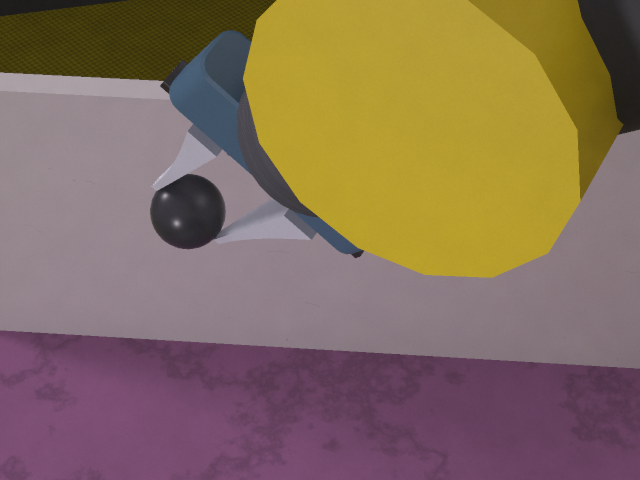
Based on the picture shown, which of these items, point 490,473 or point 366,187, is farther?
point 490,473

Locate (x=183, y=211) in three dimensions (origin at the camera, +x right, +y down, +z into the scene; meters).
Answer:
(-0.070, -0.015, 0.595)

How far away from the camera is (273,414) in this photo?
0.924 m

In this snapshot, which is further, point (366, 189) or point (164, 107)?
point (164, 107)

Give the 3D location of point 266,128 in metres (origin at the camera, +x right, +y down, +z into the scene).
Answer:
(-0.016, -0.034, 0.356)

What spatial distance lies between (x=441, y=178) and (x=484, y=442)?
23.96 inches

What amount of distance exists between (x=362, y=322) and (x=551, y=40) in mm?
658

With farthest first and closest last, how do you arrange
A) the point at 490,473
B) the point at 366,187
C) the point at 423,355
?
1. the point at 423,355
2. the point at 490,473
3. the point at 366,187

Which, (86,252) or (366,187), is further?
(86,252)

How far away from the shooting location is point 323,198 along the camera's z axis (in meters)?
0.364

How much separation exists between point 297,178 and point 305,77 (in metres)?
0.041

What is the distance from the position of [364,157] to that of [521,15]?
0.069 meters

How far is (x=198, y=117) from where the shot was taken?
1.607 feet

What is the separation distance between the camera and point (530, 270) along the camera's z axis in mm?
887

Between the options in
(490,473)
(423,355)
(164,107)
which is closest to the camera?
(164,107)

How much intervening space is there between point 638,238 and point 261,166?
1.583ft

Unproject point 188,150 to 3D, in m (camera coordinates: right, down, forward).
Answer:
(-0.059, -0.040, 0.523)

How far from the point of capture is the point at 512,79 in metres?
0.298

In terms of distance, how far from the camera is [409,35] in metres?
0.306

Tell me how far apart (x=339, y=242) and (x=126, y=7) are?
2229mm

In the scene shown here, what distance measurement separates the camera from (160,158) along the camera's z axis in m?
0.829

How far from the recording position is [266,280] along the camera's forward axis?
3.000ft

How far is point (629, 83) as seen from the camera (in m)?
0.316
